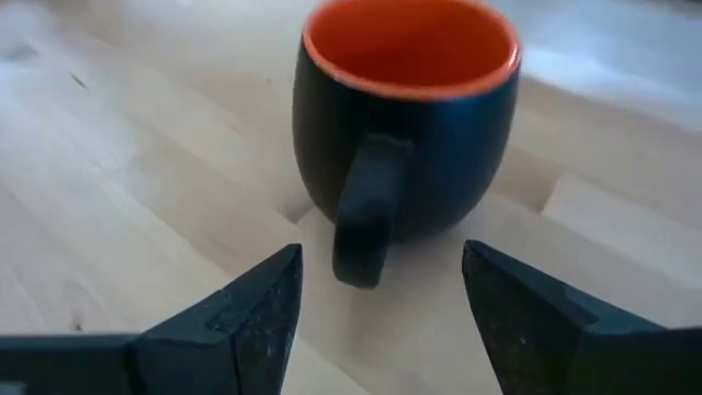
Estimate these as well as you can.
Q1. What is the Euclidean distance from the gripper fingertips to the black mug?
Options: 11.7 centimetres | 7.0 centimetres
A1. 11.7 centimetres

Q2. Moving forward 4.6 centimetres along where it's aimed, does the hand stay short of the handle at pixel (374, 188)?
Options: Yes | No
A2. No

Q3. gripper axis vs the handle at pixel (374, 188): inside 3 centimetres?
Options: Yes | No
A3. Yes

